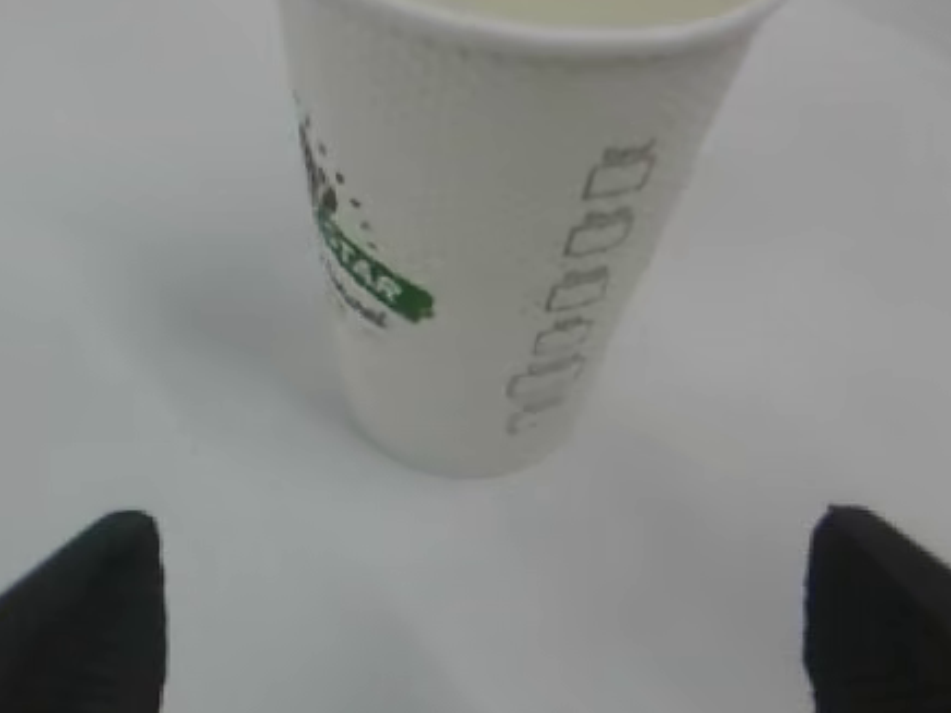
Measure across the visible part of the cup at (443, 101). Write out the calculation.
Physical size ≈ 7.3 cm
Endpoints: (279, 19), (667, 213)
Size in pixels = √((667 − 279)² + (213 − 19)²) = 434 px
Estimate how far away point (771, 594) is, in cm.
22.4
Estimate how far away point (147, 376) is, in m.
0.247
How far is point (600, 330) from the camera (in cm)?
20.9
